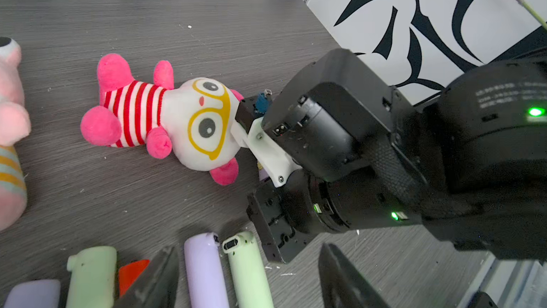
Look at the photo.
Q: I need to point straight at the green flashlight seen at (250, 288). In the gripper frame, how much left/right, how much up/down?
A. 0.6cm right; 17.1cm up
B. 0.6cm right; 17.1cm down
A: B
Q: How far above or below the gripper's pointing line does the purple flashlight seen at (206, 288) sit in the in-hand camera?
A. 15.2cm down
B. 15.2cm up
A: A
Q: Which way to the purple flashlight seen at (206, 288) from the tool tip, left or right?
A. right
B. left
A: B
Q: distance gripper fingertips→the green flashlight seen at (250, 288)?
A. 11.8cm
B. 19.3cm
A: B
